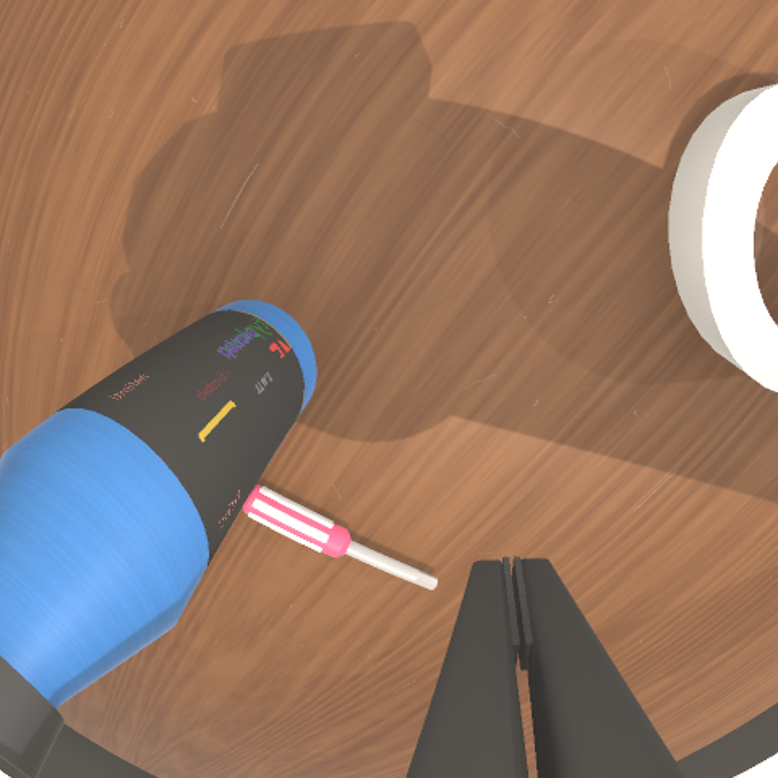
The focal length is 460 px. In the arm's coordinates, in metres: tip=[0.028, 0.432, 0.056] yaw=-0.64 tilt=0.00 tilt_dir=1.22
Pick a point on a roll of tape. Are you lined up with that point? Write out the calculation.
Roll of tape: at (725, 234)
Where the gripper would land: (486, 393)
Gap right in the image ≈ 0.070 m
Gap up in the image ≈ 0.063 m
Image right, in the arm's axes = (cos(yaw), sin(yaw)) = (cos(-0.64), sin(-0.64)) = (0.802, -0.597)
Image up, in the arm's axes = (-sin(yaw), cos(yaw)) = (0.597, 0.802)
Move = gap right × image right + gap up × image up = 0.070 × (0.802, -0.597) + 0.063 × (0.597, 0.802) = (0.094, 0.009) m
Target = tip + move = (0.028, 0.432) + (0.094, 0.009) = (0.122, 0.441) m
Distance to move = √(0.094² + 0.009²) = 0.094 m
Lined up (within 0.02 m)? 0.094 ≥ 0.02, so no
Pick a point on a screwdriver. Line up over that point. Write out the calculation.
Screwdriver: at (323, 534)
Where the gripper would land: (486, 393)
Gap right in the image ≈ -0.066 m
Gap up in the image ≈ -0.057 m
Image right, in the arm's axes = (cos(yaw), sin(yaw)) = (cos(-0.64), sin(-0.64)) = (0.802, -0.597)
Image up, in the arm's axes = (-sin(yaw), cos(yaw)) = (0.597, 0.802)
Move = gap right × image right + gap up × image up = -0.066 × (0.802, -0.597) + (-0.057) × (0.597, 0.802) = (-0.087, -0.006) m
Target = tip + move = (0.028, 0.432) + (-0.087, -0.006) = (-0.059, 0.426) m
Distance to move = √((-0.087)² + (-0.006)²) = 0.087 m
Lined up to begin with (within 0.02 m)? 0.087 ≥ 0.02, so no
